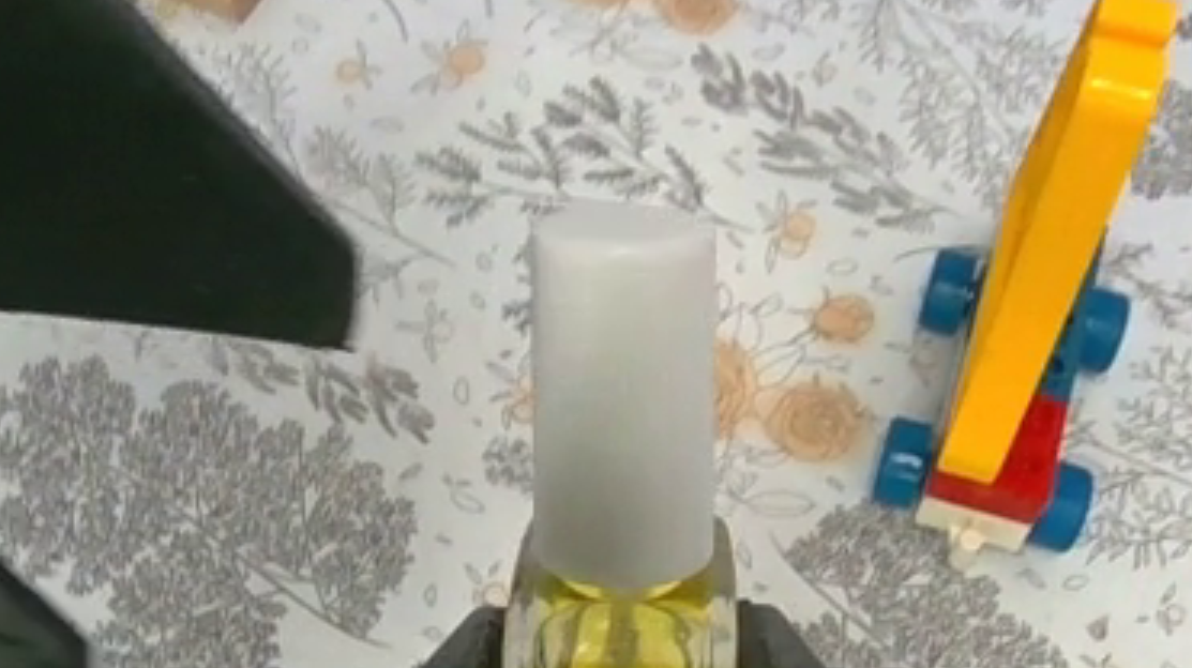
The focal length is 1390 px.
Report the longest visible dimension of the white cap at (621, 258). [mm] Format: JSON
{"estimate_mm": 32}

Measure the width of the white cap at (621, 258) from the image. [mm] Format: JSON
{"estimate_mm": 15}

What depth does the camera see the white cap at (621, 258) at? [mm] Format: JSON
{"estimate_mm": 109}

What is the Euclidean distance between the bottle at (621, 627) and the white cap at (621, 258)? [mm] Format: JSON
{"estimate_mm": 31}

